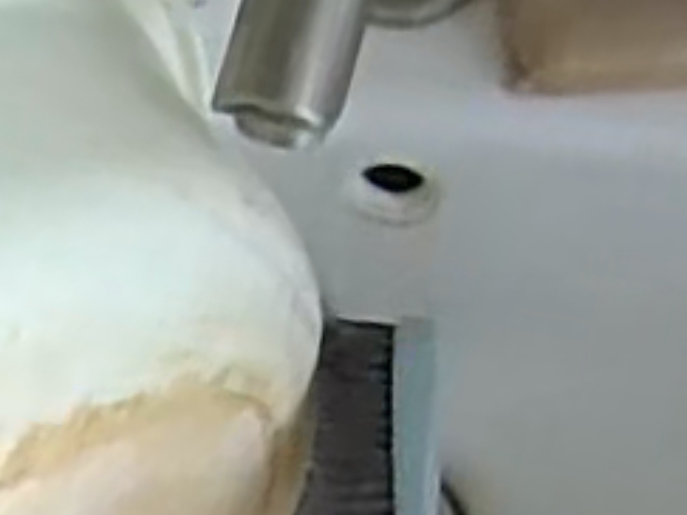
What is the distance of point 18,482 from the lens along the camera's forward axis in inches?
13.80

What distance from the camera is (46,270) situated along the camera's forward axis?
1.144 feet

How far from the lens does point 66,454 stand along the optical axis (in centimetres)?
36.0

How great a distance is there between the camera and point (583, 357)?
0.548 meters

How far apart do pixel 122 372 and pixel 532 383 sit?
22.2 cm

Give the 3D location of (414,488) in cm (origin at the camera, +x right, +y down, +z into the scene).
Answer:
(1.7, 5.5, 40.5)

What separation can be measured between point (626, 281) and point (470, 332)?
5.4 centimetres

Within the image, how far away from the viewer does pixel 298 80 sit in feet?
1.280

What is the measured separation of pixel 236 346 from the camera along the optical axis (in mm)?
388

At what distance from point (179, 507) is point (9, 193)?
0.094 metres

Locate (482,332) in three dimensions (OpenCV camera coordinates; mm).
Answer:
(45, 24, 552)

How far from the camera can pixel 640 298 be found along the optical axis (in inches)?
21.18

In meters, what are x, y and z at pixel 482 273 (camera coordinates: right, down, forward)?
(0.045, 0.005, 0.545)

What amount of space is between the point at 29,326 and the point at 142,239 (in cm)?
3.7

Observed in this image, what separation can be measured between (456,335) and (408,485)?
152 millimetres

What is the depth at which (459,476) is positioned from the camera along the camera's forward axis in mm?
566

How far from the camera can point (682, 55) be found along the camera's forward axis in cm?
50.0

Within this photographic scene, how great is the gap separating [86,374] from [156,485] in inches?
1.92
